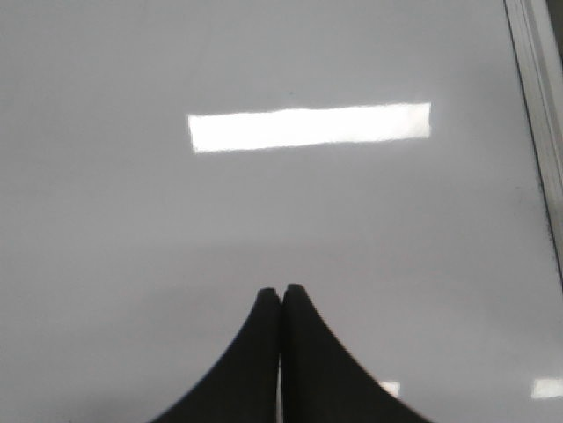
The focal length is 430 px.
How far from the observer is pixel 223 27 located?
0.220m

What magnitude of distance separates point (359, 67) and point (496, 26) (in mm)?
74

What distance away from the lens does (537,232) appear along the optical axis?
0.196 m

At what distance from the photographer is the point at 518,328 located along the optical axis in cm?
18.6

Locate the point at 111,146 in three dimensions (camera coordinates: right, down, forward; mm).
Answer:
(-82, -26, 205)

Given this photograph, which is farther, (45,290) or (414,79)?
(414,79)

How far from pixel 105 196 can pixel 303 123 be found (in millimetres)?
98

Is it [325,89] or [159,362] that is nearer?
[159,362]

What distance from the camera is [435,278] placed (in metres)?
0.190

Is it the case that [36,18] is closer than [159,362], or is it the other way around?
[159,362]

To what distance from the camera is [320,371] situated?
0.075m

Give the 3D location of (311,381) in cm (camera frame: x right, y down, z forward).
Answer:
(0.4, 3.0, 7.2)

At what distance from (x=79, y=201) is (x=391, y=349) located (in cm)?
15.3

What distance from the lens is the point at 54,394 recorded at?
180 mm

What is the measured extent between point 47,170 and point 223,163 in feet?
0.269

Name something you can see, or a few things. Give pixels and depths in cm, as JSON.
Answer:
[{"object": "whiteboard", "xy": [175, 230], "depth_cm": 19.5}]

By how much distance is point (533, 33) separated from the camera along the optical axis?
219mm

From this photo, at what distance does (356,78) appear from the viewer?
0.697 ft
